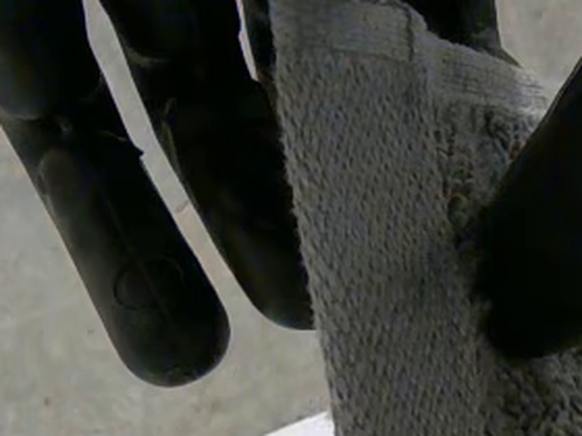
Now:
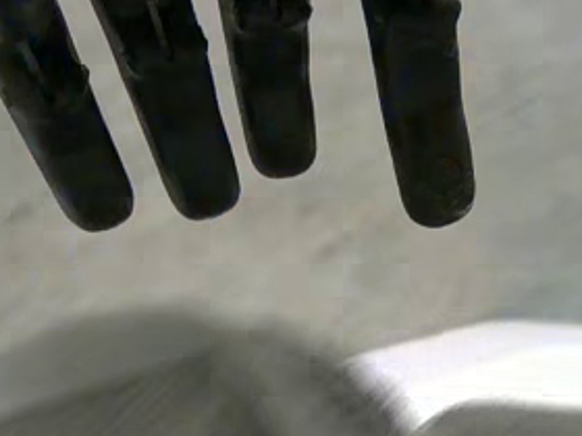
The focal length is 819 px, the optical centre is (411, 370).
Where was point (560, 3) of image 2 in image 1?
out of view
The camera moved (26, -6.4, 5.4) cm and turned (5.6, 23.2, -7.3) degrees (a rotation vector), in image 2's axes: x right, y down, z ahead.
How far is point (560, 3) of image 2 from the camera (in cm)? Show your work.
In image 1: out of view, so can't triangulate
Depth by eye: about 99.4 cm
